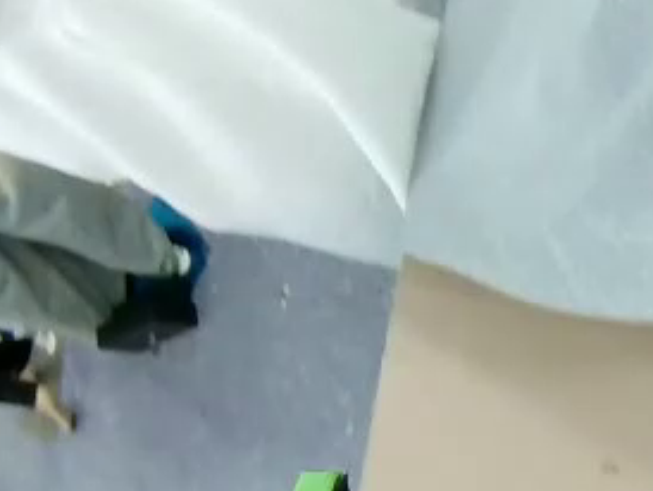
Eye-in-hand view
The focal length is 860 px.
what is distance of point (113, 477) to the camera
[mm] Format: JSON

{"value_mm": 2291}

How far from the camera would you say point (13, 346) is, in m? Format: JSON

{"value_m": 2.508}

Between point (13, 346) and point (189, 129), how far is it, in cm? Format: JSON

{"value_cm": 218.2}

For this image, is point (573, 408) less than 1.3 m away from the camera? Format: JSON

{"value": true}

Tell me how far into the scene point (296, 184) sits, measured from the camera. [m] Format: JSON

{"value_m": 0.601}

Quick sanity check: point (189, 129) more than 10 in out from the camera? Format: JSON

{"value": true}

